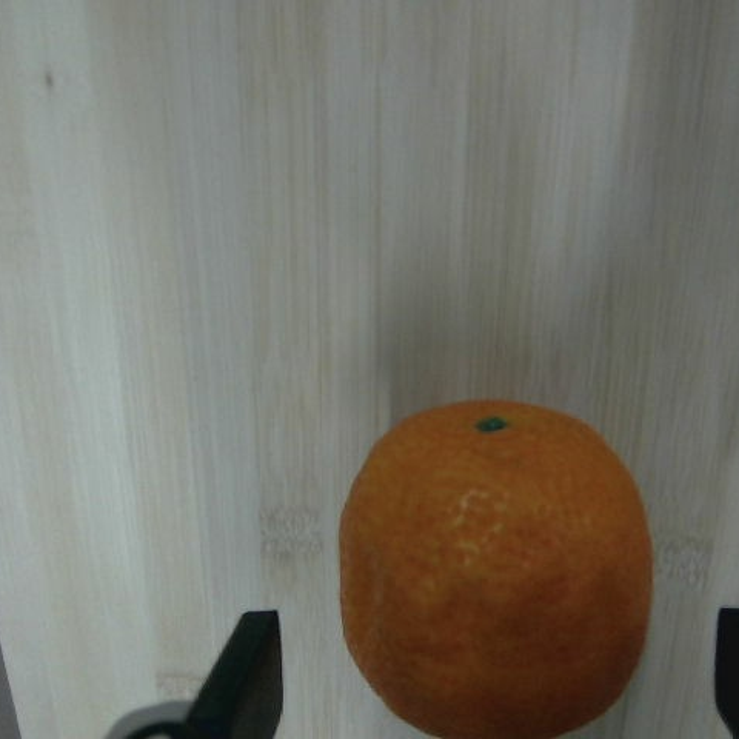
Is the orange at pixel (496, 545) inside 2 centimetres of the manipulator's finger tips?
no
